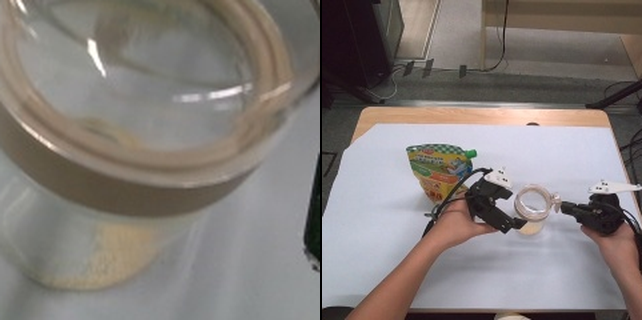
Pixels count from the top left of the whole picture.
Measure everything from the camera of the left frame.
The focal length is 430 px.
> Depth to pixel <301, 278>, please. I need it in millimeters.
198 mm
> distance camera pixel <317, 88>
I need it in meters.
0.256 m
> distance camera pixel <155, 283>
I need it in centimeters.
17.5 cm
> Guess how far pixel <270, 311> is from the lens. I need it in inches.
7.3 in
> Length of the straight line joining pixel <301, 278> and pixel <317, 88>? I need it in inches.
4.4 in
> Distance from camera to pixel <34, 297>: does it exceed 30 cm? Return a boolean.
false
